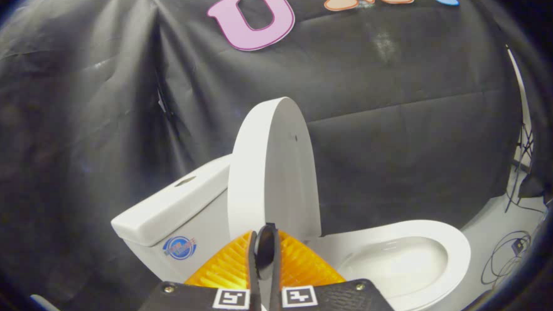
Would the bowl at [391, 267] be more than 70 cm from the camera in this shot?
No.

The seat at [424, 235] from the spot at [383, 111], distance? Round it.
Approximately 42 cm.

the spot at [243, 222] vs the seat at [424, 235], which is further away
The seat at [424, 235].

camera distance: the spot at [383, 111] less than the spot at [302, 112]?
Yes.

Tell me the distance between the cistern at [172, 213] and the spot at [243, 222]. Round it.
Approximately 15 cm.

